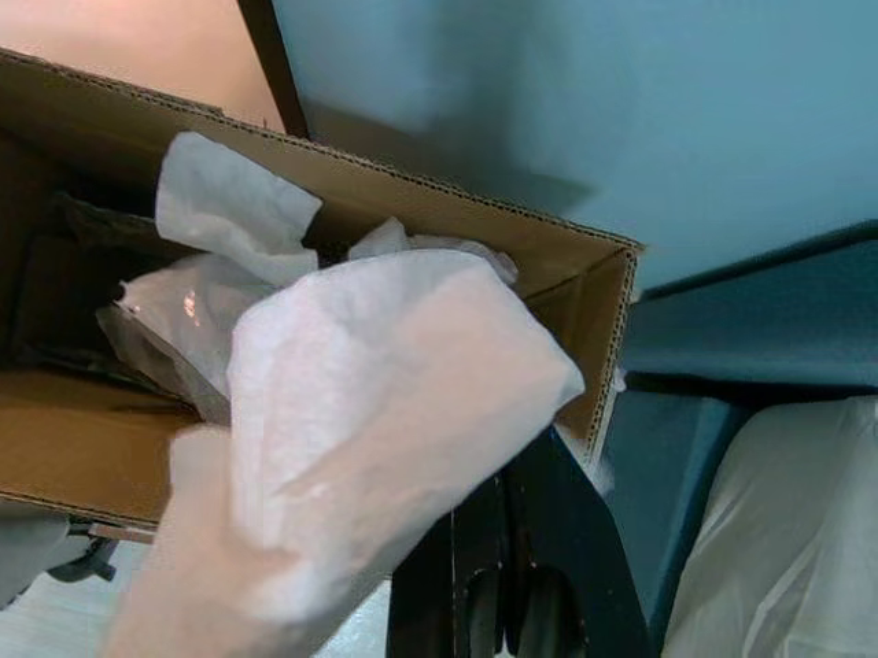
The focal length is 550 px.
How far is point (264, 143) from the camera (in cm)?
31.9
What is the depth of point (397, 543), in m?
0.063
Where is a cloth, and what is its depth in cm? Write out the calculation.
Position in the image: (391, 377)
Edges: (230, 391), (397, 563)
Span in the image = √((397 - 230)² + (563 - 391)²) = 240 px
True span ≈ 3.0 cm
Depth = focal length · true span / span in the image = 550 · 3.0 / 240 = 6.9 cm
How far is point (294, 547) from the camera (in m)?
0.060
